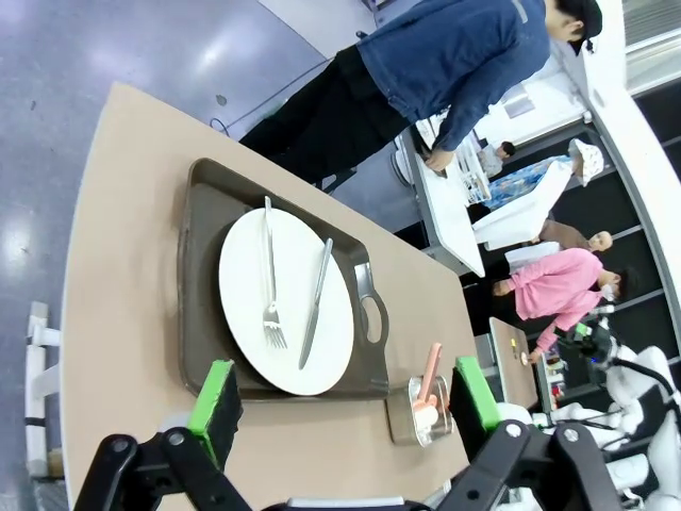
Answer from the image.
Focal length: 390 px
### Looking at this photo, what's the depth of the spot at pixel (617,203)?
The spot at pixel (617,203) appears at a camera distance of 3639 mm.

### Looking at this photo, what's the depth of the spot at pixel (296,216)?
The spot at pixel (296,216) appears at a camera distance of 578 mm.

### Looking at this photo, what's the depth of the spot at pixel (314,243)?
The spot at pixel (314,243) appears at a camera distance of 588 mm.

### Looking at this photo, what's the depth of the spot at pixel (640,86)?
The spot at pixel (640,86) appears at a camera distance of 3307 mm.

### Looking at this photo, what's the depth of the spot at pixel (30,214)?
The spot at pixel (30,214) appears at a camera distance of 1023 mm.

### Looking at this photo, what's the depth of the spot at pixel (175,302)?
The spot at pixel (175,302) appears at a camera distance of 378 mm.

